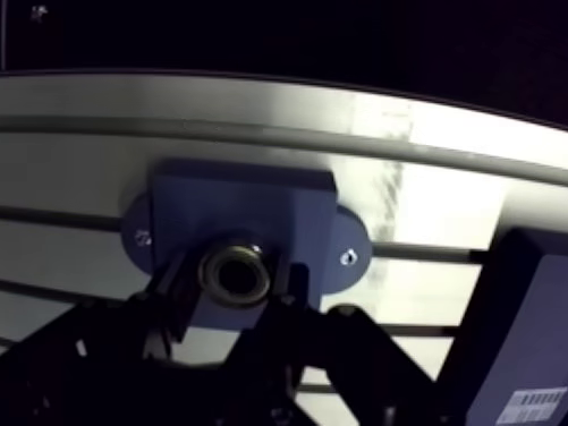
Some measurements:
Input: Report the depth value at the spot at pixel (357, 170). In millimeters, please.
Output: 192 mm
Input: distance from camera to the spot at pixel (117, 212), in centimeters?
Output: 20.3 cm
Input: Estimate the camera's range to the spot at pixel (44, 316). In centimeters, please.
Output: 23.3 cm
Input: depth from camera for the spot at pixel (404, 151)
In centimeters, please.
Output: 19.3 cm
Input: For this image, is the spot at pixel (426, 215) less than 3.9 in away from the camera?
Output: No
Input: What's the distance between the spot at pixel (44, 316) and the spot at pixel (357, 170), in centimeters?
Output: 20.3 cm
